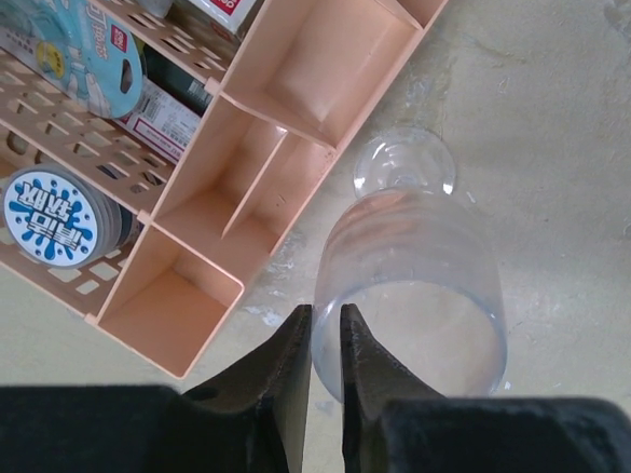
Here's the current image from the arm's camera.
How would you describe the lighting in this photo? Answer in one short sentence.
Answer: The lighting is soft and fairly even, without harsh shadows.
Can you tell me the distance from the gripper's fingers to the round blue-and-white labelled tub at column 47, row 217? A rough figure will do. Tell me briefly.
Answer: approx 20cm
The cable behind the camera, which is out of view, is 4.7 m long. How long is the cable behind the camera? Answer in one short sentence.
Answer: The cable is 4.7 m long.
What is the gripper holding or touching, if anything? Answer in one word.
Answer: Cup
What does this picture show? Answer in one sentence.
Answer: A dark gripper is at a clear plastic cup on a grey surface, next to a peach-coloured compartmented organizer holding a round tub and some packages.
